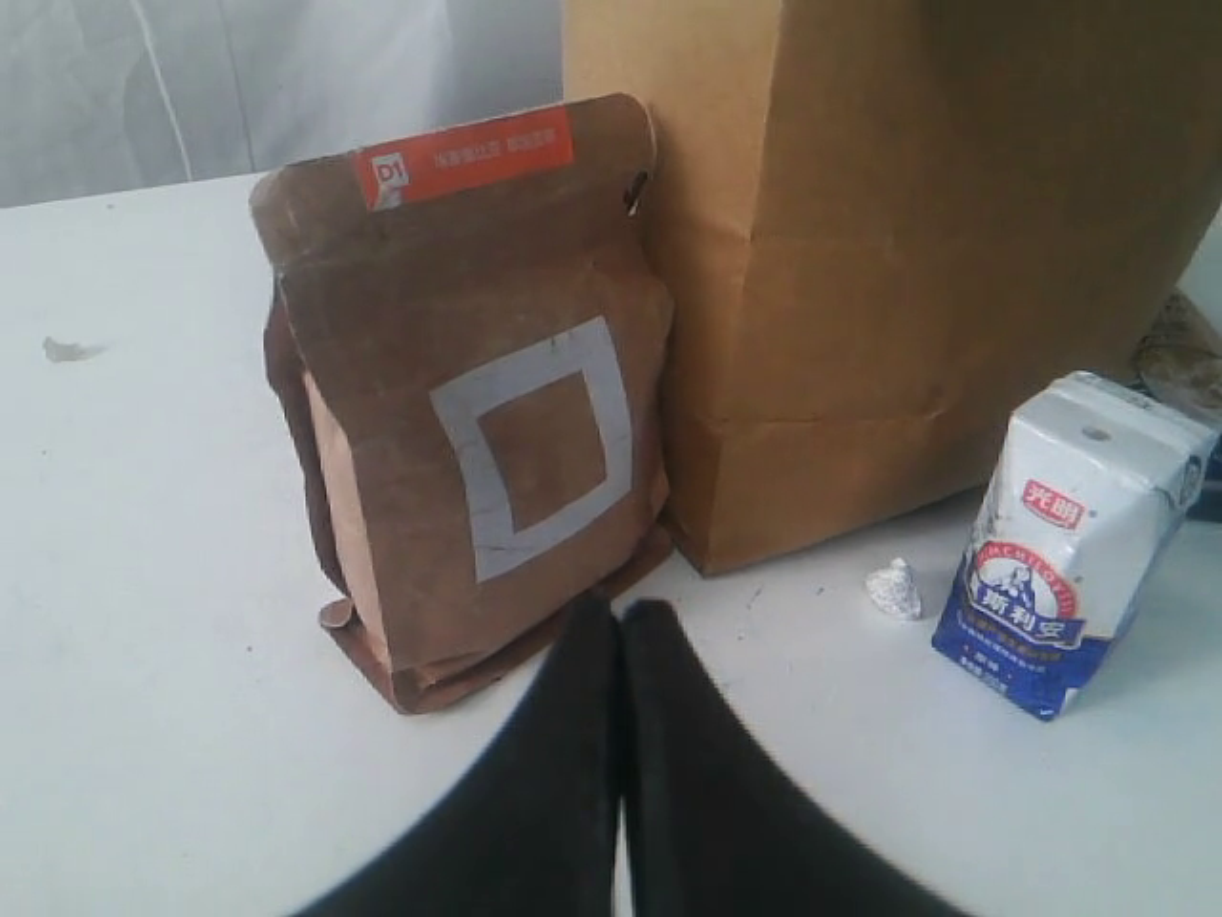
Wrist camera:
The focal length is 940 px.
If the right half of the photo were blacked out, could you still see the carton at (1079,547)?
no

In the camera's image, would moving the foil ball straight to the right head it toward the pouch?
no

Scanning the image like a line of Arabic text, which would you come to first, the foil ball or the pouch?
the foil ball

Set down on a tray, which would leave less free space on it, the carton at (1079,547) or the foil ball?
the carton

If you need the longer item, which of the pouch or the foil ball should you not choose?
the foil ball

